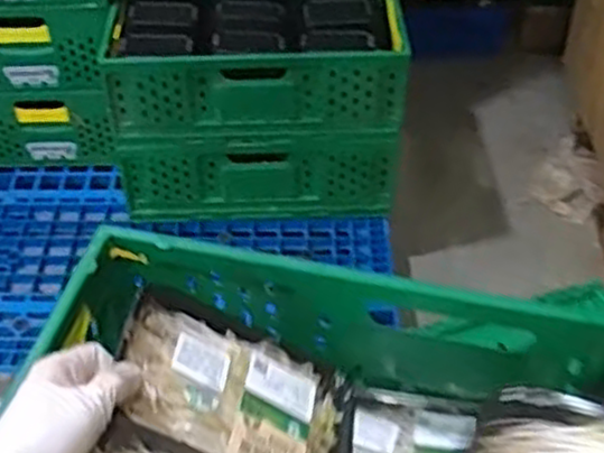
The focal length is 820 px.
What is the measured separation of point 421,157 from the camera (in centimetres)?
216.8

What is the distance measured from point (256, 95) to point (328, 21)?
0.220m

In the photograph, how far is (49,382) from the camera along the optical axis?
478mm

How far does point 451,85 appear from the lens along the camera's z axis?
2.450 metres

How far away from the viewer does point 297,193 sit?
1.812 metres

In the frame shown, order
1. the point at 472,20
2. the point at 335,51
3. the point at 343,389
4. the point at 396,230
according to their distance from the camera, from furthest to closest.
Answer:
the point at 472,20 → the point at 396,230 → the point at 335,51 → the point at 343,389

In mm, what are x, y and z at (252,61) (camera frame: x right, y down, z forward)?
(-97, -324, 1620)

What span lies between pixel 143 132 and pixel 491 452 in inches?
53.42

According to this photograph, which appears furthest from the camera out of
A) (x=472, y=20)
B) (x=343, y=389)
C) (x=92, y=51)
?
(x=472, y=20)

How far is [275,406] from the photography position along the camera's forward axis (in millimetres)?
570

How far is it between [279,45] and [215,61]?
130 mm

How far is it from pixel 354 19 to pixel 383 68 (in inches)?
4.93

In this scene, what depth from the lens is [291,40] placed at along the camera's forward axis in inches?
65.24

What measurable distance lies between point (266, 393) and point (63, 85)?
144.6 cm

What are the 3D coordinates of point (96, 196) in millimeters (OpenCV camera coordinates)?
(-487, -71, 1940)

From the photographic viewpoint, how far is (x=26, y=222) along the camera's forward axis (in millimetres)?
1905

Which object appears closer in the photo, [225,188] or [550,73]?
[225,188]

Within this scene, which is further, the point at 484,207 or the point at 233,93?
the point at 484,207

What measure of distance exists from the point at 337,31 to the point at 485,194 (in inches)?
27.38

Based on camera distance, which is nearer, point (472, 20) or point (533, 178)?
point (533, 178)

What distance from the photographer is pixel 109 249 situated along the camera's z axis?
0.694 m

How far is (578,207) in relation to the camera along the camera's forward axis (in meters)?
2.074

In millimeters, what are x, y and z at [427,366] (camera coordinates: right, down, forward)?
(109, 122, 724)
